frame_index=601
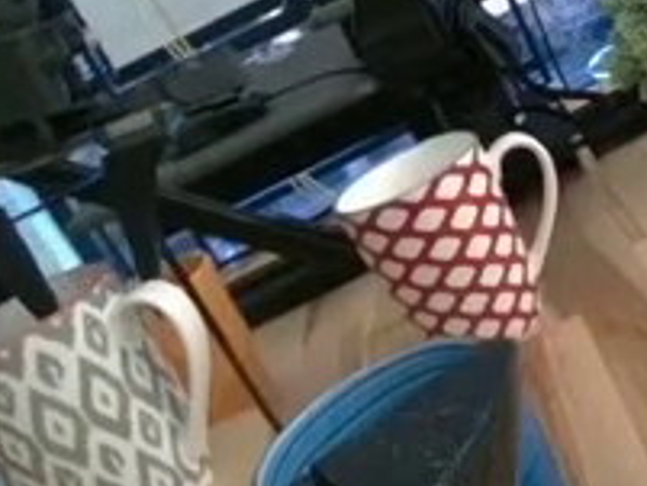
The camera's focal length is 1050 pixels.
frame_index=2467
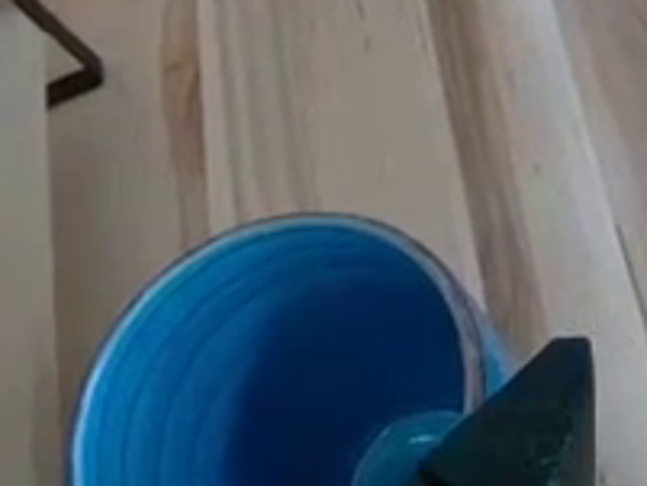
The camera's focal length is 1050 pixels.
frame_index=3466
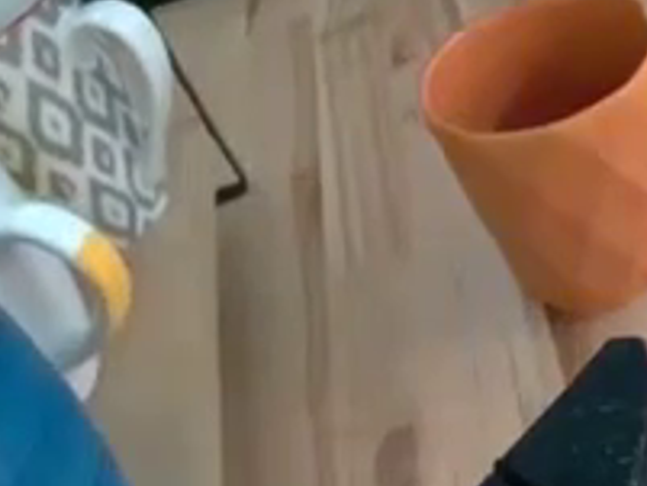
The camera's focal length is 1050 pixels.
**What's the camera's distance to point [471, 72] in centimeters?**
I'd say 38.9 cm.

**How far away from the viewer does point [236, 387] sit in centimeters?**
It's 44.6 cm away.

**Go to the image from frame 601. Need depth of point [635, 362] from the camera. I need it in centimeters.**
Point [635, 362] sits about 47.9 cm away.

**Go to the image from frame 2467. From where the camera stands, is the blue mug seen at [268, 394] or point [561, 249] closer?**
The blue mug seen at [268, 394], it seems.

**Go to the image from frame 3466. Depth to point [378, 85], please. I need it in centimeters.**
Point [378, 85] sits about 57.2 cm away.

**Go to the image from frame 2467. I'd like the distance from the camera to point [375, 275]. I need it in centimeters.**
Its depth is about 23.5 cm.

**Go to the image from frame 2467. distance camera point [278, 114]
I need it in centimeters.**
38.4 cm.

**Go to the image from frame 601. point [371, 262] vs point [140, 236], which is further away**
Point [371, 262] sits farther back.

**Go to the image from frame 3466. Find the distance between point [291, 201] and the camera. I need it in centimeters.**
Depth: 52.5 cm.

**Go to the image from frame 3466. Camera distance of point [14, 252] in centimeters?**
I'd say 34.2 cm.

